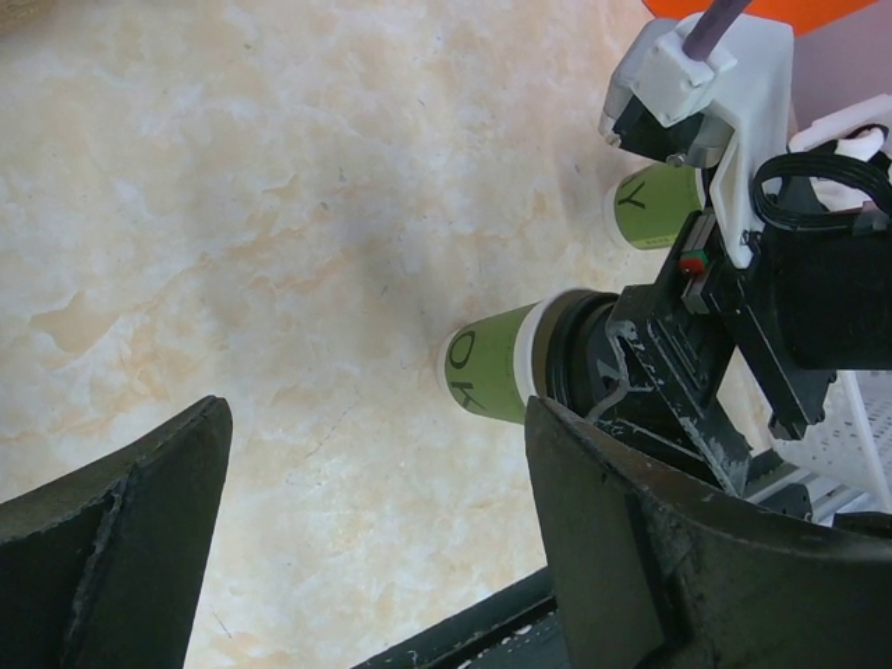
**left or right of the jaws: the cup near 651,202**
I'd say right.

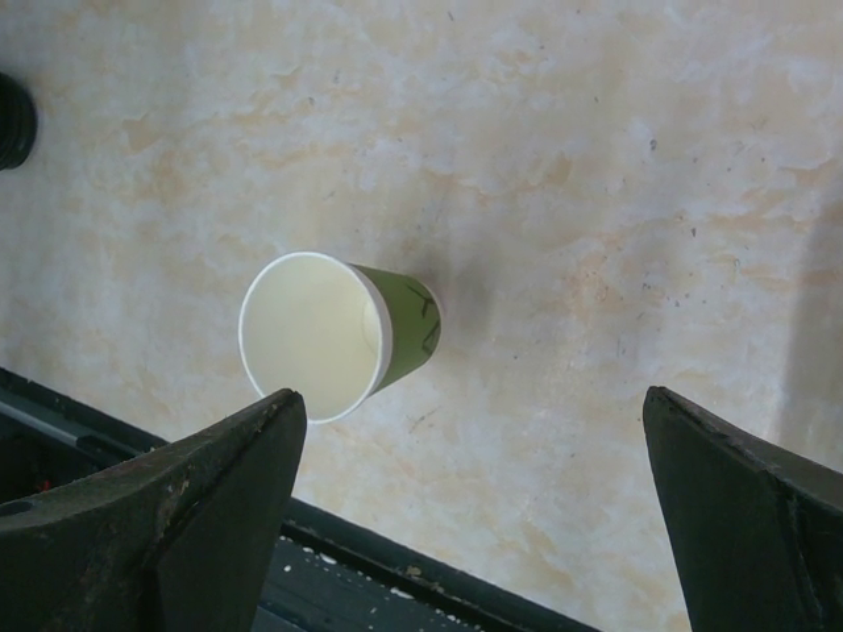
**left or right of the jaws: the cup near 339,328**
I'd say left.

